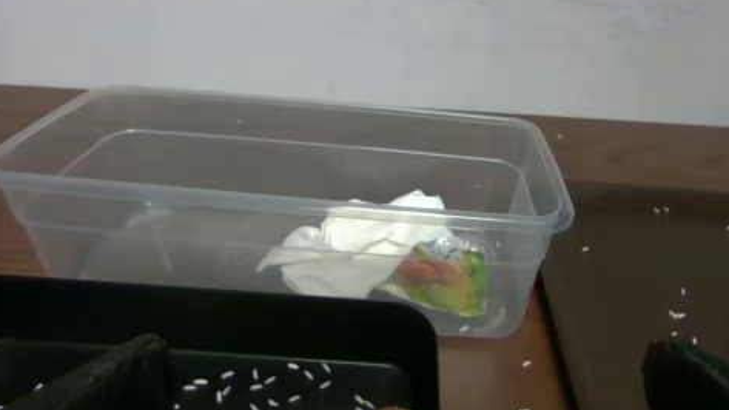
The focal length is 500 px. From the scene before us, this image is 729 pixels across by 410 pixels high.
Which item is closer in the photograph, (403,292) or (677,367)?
(677,367)

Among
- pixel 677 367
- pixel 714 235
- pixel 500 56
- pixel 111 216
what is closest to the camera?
pixel 677 367

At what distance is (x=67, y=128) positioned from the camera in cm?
34.0

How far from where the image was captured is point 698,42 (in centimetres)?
54.2

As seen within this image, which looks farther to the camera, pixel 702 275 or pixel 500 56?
pixel 500 56

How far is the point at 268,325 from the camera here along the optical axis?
0.938ft

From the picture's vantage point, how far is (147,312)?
0.290 meters

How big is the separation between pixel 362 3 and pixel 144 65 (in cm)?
26.8

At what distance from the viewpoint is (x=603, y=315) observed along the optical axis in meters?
0.323

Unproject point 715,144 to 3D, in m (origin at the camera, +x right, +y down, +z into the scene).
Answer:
(0.418, -0.072, 0.553)

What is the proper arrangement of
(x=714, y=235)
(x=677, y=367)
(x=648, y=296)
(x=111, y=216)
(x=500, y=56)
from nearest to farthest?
(x=677, y=367) → (x=111, y=216) → (x=648, y=296) → (x=714, y=235) → (x=500, y=56)

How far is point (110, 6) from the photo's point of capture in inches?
22.42

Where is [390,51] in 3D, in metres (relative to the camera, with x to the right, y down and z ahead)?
(0.031, -0.178, 0.575)

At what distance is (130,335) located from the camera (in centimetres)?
29.8

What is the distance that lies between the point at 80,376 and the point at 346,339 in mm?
215

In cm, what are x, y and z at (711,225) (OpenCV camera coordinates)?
(30.3, 1.9, 40.9)

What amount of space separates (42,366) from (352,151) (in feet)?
0.740

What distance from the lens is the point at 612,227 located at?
404 mm

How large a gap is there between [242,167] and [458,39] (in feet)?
1.007

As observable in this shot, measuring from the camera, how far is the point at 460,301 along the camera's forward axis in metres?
0.292

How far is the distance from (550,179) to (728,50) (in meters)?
0.449

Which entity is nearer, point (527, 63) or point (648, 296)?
point (648, 296)

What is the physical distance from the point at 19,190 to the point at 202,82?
0.365 meters
